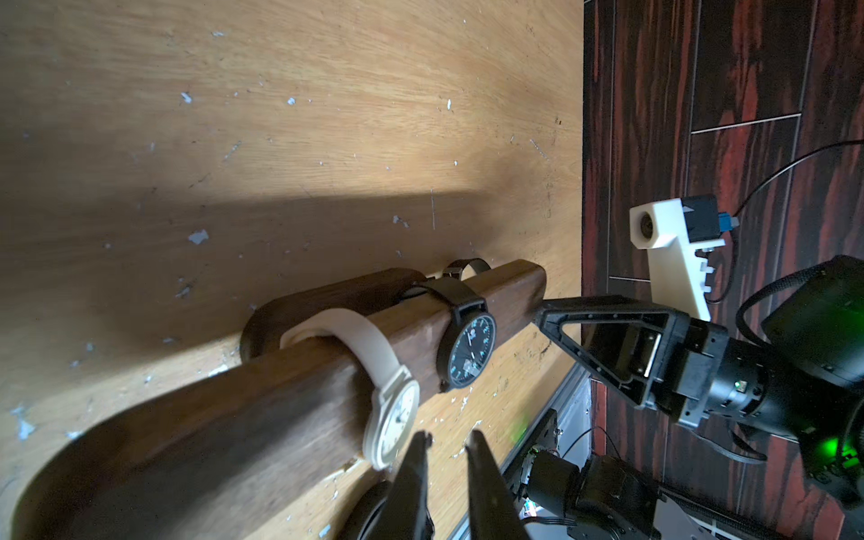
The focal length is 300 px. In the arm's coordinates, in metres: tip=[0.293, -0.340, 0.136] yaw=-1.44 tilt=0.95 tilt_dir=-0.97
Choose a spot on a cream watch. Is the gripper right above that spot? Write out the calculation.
Cream watch: pixel (392, 420)
Going straight down, the gripper lands at: (384, 414)
Gap right in the image ~ 0.005 m
Gap up in the image ~ -0.004 m
Image right, in the arm's axes = (cos(yaw), sin(yaw)) = (cos(-1.44), sin(-1.44)) = (0.130, -0.991)
Image up, in the arm's axes = (-sin(yaw), cos(yaw)) = (0.991, 0.130)
Move = gap right * image right + gap up * image up = 0.005 * (0.130, -0.991) + (-0.004) * (0.991, 0.130) = (-0.003, -0.005) m
New position = tip + move = (0.293, -0.340) + (-0.003, -0.005) = (0.290, -0.345) m
Distance to move = sqrt((-0.003)**2 + (-0.005)**2) = 0.006 m
Lined up (within 0.02 m)? 0.006 < 0.02, so yes
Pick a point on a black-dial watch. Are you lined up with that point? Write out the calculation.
Black-dial watch: pixel (467, 351)
Going straight down, the gripper lands at: (384, 414)
Gap right in the image ~ 0.052 m
Gap up in the image ~ 0.009 m
Image right, in the arm's axes = (cos(yaw), sin(yaw)) = (cos(-1.44), sin(-1.44)) = (0.130, -0.991)
Image up, in the arm's axes = (-sin(yaw), cos(yaw)) = (0.991, 0.130)
Move = gap right * image right + gap up * image up = 0.052 * (0.130, -0.991) + 0.009 * (0.991, 0.130) = (0.016, -0.050) m
New position = tip + move = (0.293, -0.340) + (0.016, -0.050) = (0.309, -0.390) m
Distance to move = sqrt(0.016**2 + (-0.050)**2) = 0.052 m
Lined up (within 0.02 m)? 0.052 >= 0.02, so no
